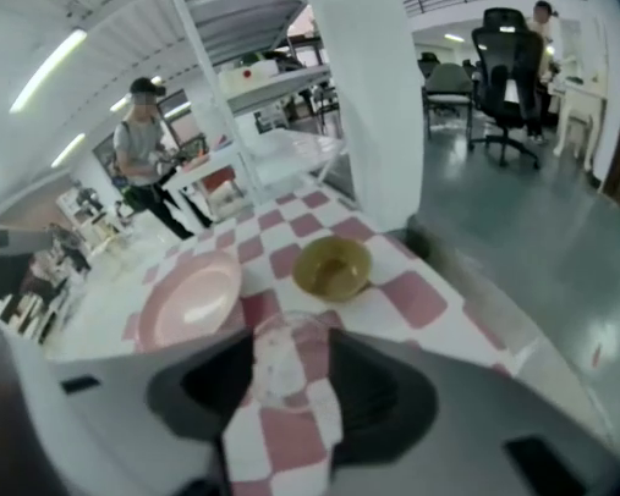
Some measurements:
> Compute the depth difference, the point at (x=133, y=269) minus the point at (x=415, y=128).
123.1 centimetres
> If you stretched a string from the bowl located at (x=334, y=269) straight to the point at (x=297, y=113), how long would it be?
603.0 centimetres
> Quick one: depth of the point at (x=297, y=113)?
471.8 centimetres
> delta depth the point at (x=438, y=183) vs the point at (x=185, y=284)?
81.9 centimetres
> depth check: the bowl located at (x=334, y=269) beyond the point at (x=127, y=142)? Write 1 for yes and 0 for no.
0
